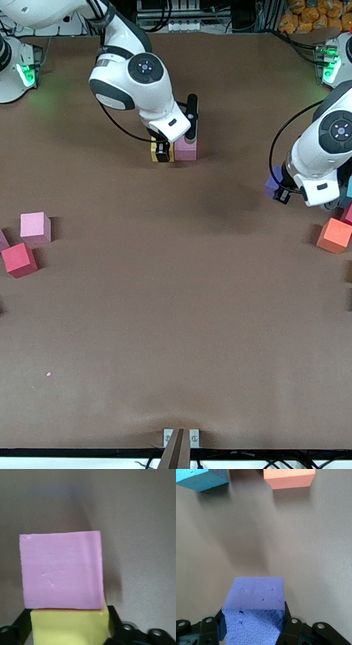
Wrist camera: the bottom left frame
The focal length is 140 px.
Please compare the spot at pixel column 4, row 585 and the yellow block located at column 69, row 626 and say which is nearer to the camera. I'd say the yellow block located at column 69, row 626.
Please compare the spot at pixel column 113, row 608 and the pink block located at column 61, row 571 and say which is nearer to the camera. I'd say the pink block located at column 61, row 571.
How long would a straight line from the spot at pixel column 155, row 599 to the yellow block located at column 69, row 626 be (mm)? 104mm or so.
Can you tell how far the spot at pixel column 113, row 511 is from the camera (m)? Looks like 0.160m.
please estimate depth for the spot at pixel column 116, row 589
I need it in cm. 16.4cm, roughly.
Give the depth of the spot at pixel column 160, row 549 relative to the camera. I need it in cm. Looks like 16.0cm.
